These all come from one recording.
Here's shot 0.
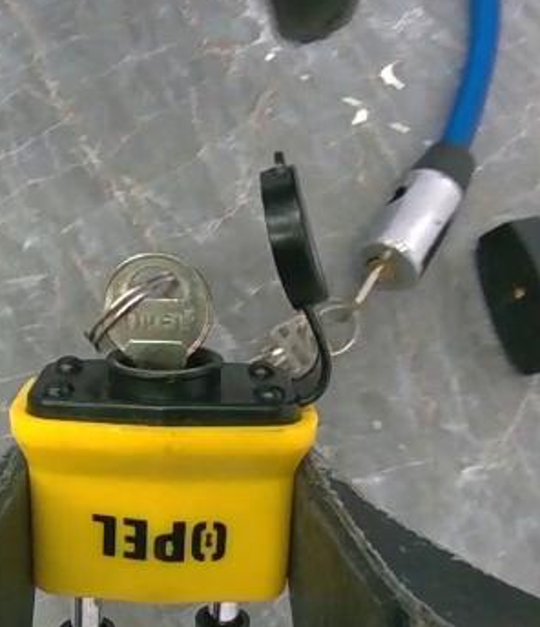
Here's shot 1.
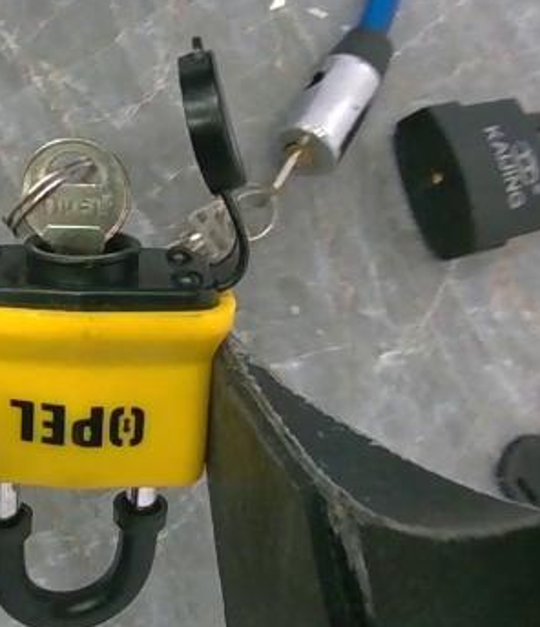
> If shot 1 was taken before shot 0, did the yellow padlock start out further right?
No
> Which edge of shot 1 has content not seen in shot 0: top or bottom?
Bottom
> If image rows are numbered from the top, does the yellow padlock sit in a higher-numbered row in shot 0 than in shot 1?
Yes
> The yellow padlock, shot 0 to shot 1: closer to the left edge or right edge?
Left edge
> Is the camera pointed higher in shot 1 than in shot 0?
No
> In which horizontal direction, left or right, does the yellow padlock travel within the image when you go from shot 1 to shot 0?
Right
